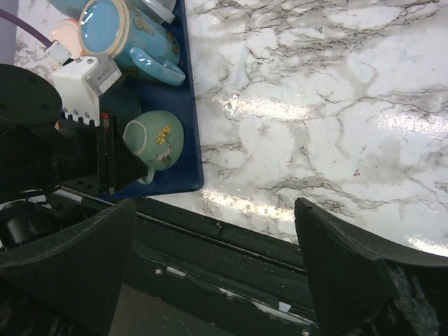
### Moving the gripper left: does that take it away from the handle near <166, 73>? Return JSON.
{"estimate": false}

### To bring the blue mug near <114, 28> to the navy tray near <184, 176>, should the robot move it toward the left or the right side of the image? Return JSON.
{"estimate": "right"}

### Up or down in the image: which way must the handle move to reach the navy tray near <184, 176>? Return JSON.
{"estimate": "down"}

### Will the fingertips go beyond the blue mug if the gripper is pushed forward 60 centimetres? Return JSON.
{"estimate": true}

